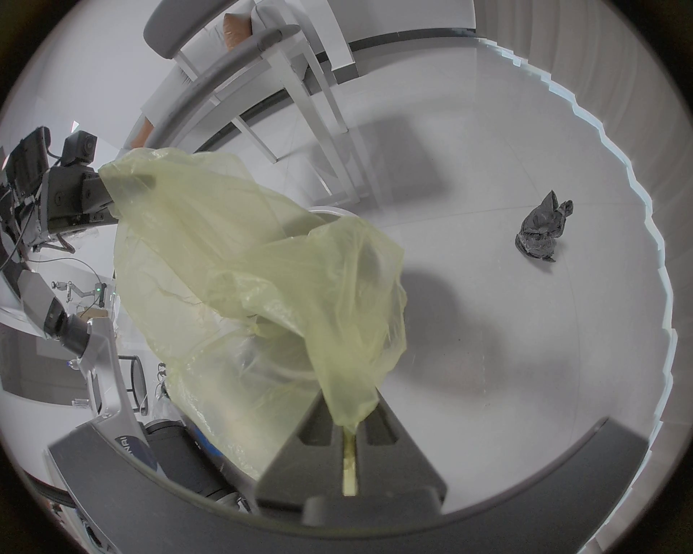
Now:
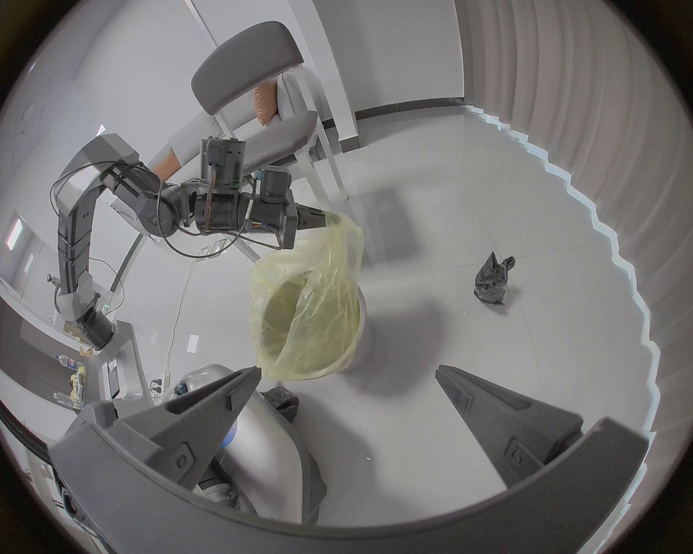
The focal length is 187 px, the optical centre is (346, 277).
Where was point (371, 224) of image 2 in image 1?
[379, 158]
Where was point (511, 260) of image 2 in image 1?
[569, 205]
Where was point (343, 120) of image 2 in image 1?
[336, 47]
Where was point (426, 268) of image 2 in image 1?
[454, 211]
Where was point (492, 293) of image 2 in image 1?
[545, 245]
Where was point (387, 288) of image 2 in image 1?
[406, 236]
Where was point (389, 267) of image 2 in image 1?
[407, 209]
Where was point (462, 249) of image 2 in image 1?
[497, 188]
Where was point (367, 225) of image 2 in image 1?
[374, 159]
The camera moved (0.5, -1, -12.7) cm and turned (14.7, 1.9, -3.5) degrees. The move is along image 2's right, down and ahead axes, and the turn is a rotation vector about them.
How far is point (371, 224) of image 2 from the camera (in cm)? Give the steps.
Match in image 1: (379, 158)
Lens distortion: too large to triangulate
Depth: about 74.7 cm
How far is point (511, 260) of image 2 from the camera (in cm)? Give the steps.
Match in image 1: (569, 205)
Lens distortion: too large to triangulate
Depth: about 35.8 cm
